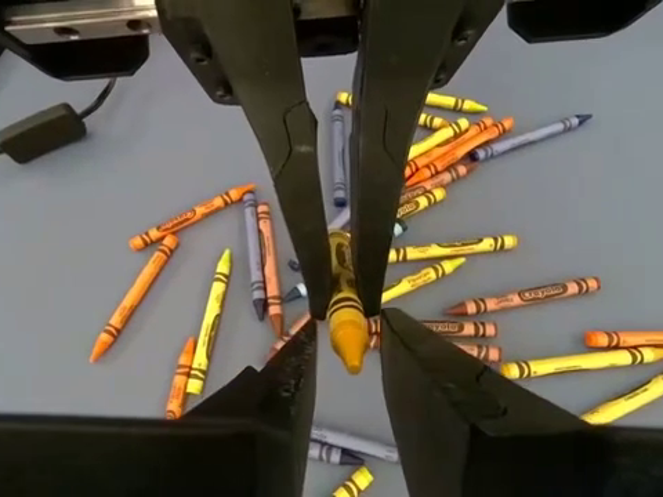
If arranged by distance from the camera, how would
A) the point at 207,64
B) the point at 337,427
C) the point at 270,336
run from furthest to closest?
the point at 270,336, the point at 337,427, the point at 207,64

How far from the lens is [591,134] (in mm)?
326

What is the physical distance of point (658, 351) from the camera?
10.06 inches

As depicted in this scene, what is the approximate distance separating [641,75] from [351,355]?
366 mm

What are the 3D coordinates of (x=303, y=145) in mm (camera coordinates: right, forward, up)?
(-7, 107, 24)

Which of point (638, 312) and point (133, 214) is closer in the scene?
point (638, 312)

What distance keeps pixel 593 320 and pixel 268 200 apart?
0.212m

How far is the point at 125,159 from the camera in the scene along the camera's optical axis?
1.076 ft

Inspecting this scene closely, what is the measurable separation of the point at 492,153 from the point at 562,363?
0.144 meters

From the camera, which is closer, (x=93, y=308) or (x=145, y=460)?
(x=145, y=460)

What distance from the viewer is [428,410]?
0.242 ft

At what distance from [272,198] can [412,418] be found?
244 mm

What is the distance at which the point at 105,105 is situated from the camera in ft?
1.157

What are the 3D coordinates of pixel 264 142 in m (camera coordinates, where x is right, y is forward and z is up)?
(-0.016, 0.106, 0.025)

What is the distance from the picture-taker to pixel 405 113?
0.106 meters

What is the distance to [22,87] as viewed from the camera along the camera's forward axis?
36.6 cm

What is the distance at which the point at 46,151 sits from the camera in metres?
0.329

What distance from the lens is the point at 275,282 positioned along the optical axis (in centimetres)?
27.6

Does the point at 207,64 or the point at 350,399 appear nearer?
the point at 207,64

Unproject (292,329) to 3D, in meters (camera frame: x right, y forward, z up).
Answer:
(-0.024, 0.263, -0.048)

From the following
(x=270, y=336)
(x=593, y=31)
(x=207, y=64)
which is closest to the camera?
(x=207, y=64)

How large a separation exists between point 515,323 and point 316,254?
0.196m

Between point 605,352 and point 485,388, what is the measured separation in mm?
228
